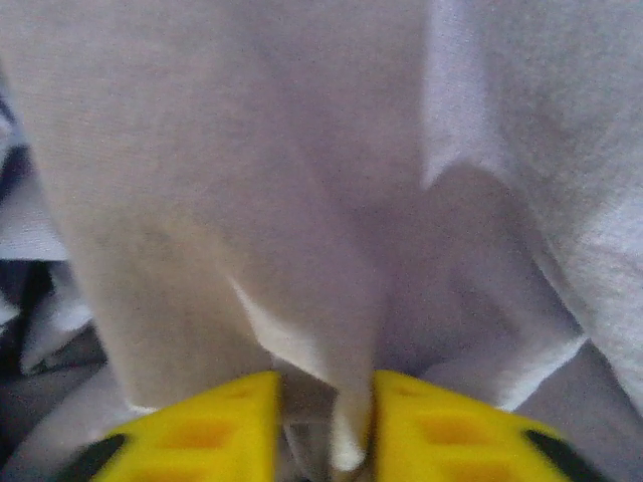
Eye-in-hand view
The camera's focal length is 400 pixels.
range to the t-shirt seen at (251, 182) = 3.7 in
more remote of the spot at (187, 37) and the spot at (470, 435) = the spot at (187, 37)
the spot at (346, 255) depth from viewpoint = 3.9 in
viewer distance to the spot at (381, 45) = 4.0 in
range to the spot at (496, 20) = 3.7 in
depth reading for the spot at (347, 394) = 3.4 in
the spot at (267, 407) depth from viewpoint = 3.1 in
